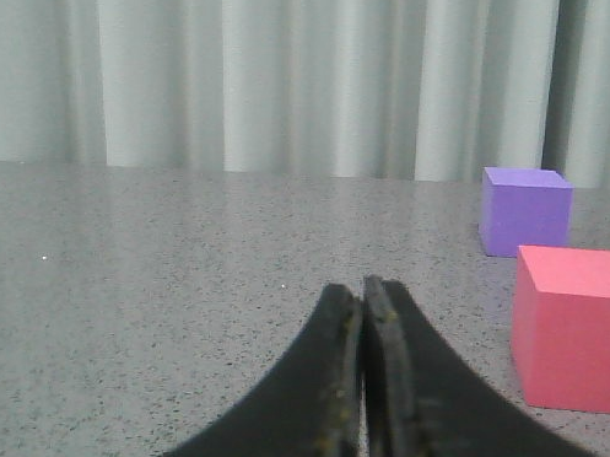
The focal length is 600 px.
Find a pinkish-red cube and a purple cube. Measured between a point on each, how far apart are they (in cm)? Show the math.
Pinkish-red cube: pixel (589, 310), depth ≈ 27.7 cm
Purple cube: pixel (527, 203), depth ≈ 47.1 cm
Gap across the image ≈ 5.0 cm
Depth gap = 47.1 − 27.7 = 19.4 cm
Distance = √(gap across the image² + depth gap²) = √(5.0² + 19.4²) = 20.0 cm
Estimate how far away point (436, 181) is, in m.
0.71
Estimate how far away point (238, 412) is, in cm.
7.3
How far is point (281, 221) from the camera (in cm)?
55.0
